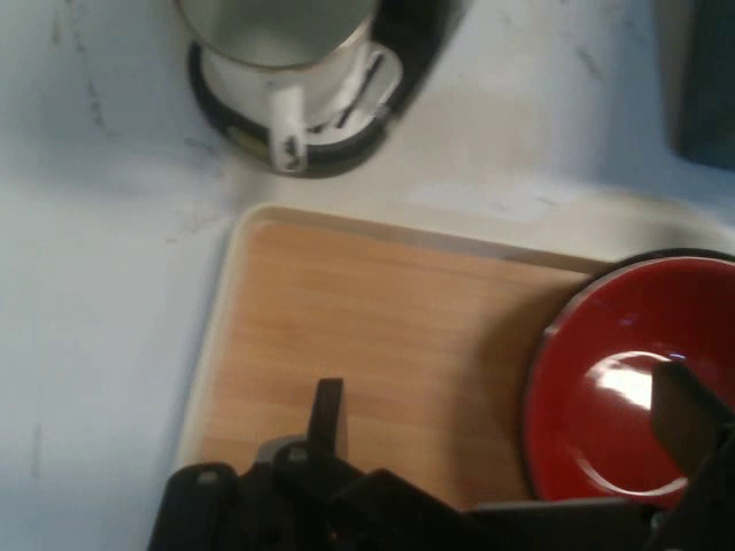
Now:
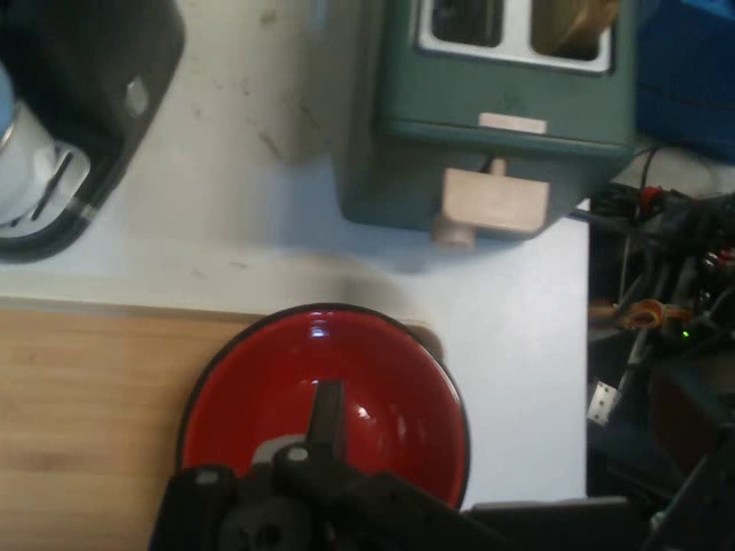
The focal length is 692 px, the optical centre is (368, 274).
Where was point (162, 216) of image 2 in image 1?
[463, 137]
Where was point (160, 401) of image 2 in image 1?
[459, 346]
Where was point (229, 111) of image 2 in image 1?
[541, 21]
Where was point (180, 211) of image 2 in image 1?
[484, 133]
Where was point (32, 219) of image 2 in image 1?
[337, 127]
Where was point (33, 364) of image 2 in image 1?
[325, 290]
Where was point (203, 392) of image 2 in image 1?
[552, 339]
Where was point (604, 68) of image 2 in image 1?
out of view
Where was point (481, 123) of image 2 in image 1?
out of view
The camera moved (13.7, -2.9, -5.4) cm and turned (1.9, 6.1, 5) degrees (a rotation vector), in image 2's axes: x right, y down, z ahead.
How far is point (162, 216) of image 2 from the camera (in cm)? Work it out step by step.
In image 1: (463, 137)
Lens distortion: small
Without the rotation = (463, 137) rotated by (-1.9, -6.1, -5) degrees = (377, 157)
Disparity in x = 377 - 162 = 215 px
Pixels from centre = 377 - 368 = 9 px
Depth = (focal length * move right - pixels from centre * move ahead) / disparity = (692 * 13.7 - 9 * (-5.4)) / 215 = (9480.4 - (-48.6)) / 215 = 9529 / 215 = 44.3 cm
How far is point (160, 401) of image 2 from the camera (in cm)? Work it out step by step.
In image 1: (459, 346)
Lens distortion: small
Without the rotation = (459, 346) rotated by (-1.9, -6.1, -5) degrees = (392, 364)
Disparity in x = 392 - 160 = 232 px
Pixels from centre = 392 - 368 = 24 px
Depth = (focal length * move right - pixels from centre * move ahead) / disparity = (692 * 13.7 - 24 * (-5.4)) / 232 = (9480.4 - (-129.6)) / 232 = 9610 / 232 = 41.4 cm
